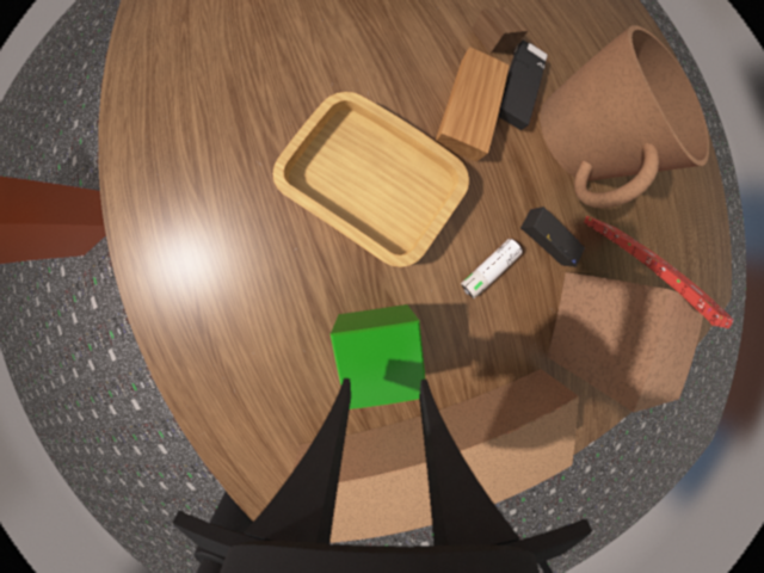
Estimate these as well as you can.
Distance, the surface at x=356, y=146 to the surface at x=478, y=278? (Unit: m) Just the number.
0.123
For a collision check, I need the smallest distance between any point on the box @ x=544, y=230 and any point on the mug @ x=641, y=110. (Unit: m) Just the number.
0.023
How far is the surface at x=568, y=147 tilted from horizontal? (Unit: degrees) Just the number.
86
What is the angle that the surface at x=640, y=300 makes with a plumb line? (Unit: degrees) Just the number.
0
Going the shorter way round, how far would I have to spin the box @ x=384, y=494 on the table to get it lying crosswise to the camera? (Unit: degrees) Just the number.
17
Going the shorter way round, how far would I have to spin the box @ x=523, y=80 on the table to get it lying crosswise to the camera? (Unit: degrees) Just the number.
67
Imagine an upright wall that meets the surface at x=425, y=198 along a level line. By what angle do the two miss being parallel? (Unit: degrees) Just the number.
90
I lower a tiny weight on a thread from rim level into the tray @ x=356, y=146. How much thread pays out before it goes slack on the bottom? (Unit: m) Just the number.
0.014
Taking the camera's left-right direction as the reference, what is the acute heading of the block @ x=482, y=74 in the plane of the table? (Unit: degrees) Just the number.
71
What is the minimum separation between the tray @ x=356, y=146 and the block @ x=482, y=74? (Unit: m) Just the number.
0.008
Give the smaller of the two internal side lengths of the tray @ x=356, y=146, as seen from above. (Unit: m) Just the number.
0.070
